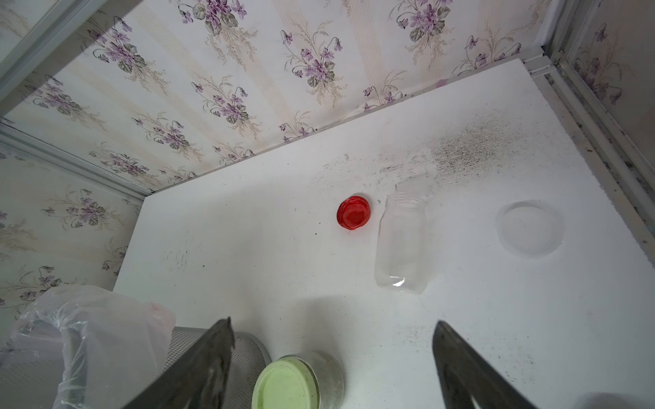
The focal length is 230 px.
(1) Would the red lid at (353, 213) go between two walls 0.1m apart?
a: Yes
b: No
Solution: a
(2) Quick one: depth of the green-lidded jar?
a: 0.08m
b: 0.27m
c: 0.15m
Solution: b
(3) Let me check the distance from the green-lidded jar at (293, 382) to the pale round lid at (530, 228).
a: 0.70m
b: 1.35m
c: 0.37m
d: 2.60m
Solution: c
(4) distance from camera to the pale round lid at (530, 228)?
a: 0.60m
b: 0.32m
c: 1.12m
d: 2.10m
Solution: b
